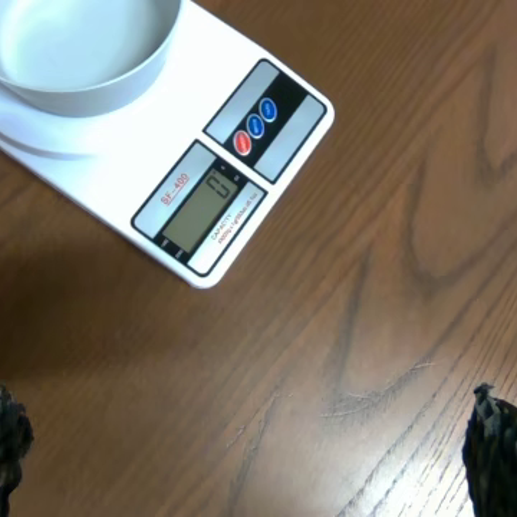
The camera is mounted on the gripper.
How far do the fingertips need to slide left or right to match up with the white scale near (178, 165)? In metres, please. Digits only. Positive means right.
-0.043
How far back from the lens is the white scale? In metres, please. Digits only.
0.281
